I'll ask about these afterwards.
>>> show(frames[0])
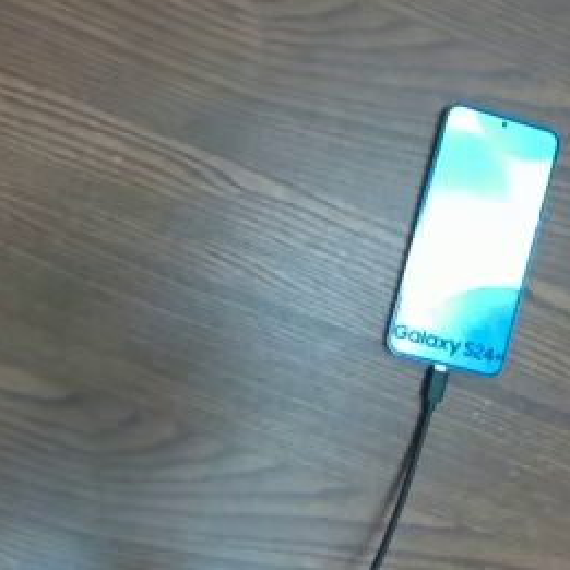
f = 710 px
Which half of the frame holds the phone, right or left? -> right
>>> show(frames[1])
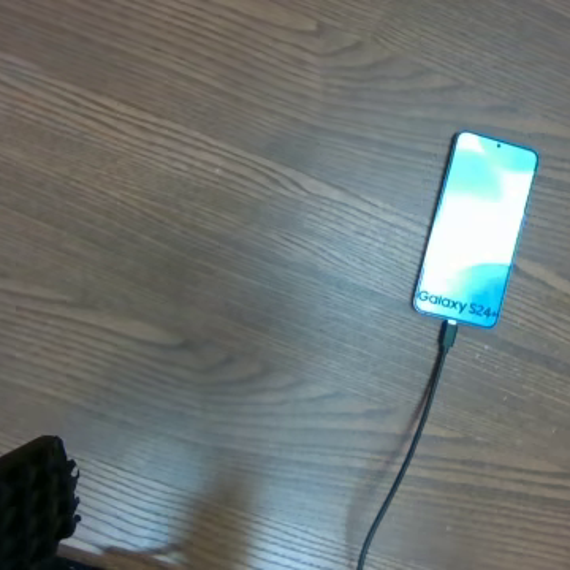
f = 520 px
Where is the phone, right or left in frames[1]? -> right
